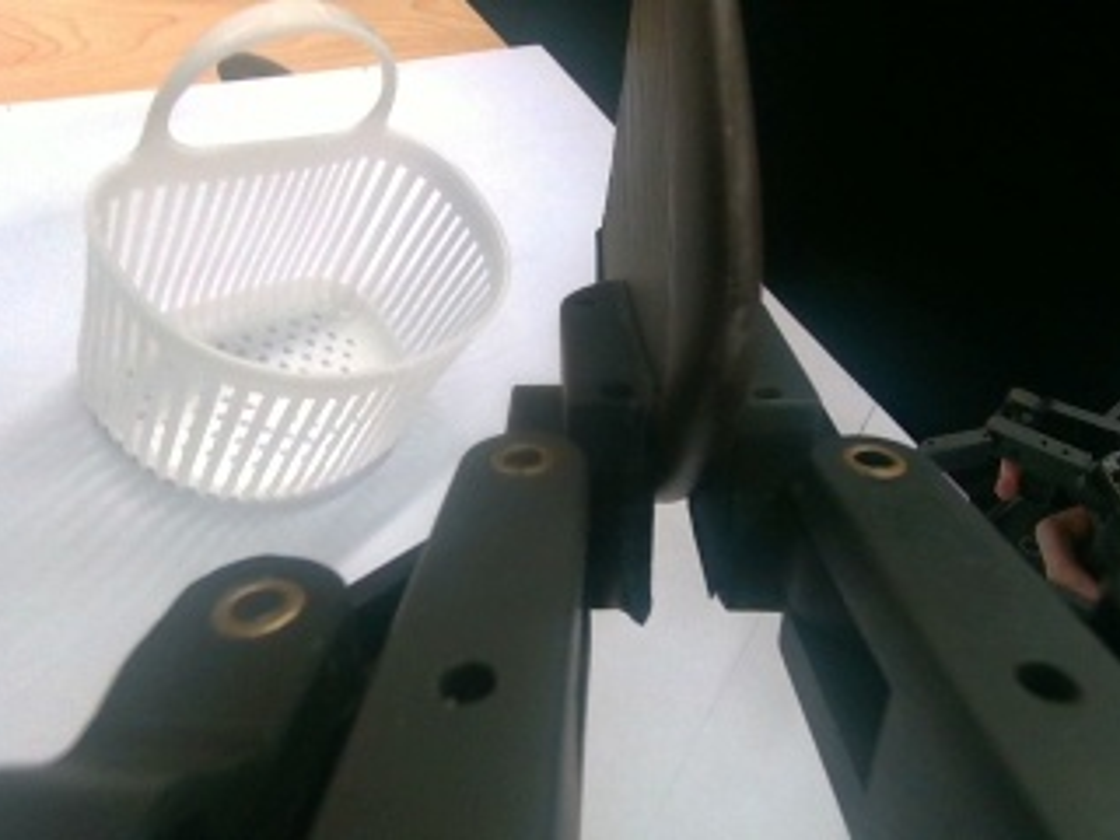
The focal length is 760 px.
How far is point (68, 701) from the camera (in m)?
0.216
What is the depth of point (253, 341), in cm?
31.4
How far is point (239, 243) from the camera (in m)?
0.280
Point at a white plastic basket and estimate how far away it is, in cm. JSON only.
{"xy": [285, 299], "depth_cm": 32.7}
